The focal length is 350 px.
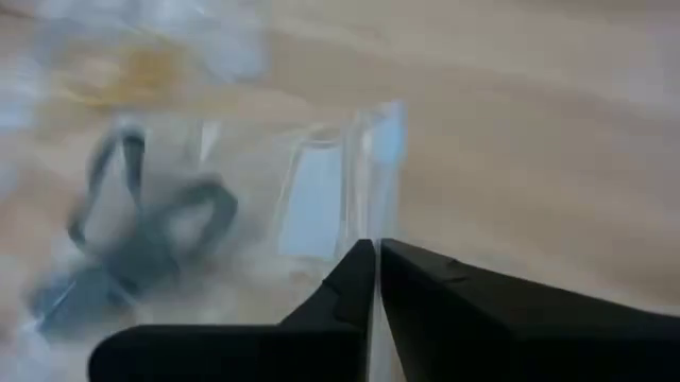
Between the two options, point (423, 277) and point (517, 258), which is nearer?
point (423, 277)

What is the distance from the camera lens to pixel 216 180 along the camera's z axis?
164 mm

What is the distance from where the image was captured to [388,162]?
0.152 metres

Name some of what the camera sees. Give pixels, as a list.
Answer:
- clear bag (318,191)

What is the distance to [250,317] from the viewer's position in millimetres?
133

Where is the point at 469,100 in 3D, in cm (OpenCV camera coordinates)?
(5.9, -4.3, 15.9)

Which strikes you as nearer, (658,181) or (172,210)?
(658,181)

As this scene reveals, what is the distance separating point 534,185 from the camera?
13.6 cm

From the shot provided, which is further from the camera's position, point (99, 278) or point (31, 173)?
point (31, 173)

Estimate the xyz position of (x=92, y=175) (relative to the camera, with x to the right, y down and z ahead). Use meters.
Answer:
(-0.130, -0.009, 0.178)

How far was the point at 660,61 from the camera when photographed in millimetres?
150

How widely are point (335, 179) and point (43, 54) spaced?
0.770 ft

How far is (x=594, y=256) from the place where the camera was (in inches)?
4.73

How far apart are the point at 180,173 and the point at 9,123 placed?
0.133 metres

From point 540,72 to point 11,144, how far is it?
0.950 ft

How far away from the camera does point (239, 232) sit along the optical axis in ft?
0.492

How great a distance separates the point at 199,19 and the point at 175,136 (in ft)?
0.301

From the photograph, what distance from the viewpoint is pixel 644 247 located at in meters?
0.118
